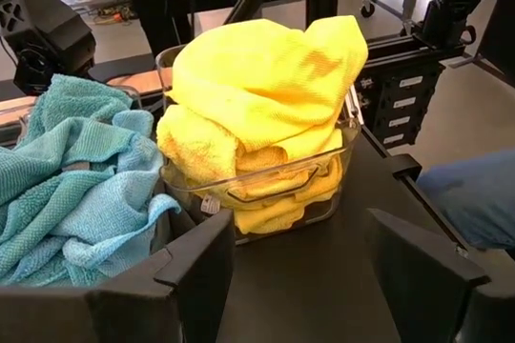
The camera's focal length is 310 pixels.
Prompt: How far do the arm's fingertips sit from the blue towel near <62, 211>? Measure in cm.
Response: 17.4 cm.

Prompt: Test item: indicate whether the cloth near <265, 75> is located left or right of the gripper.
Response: Left.

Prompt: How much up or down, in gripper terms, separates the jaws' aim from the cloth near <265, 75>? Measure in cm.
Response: Up 4.5 cm.

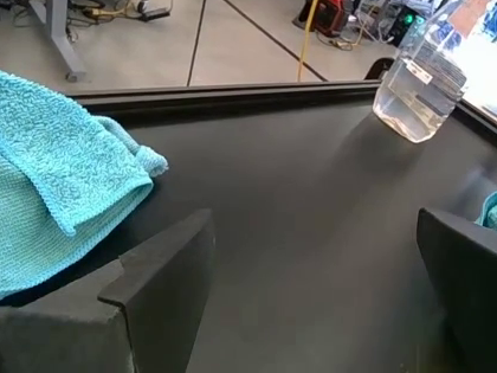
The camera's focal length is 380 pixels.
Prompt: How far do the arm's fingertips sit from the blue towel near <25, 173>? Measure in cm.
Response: 17.0 cm.

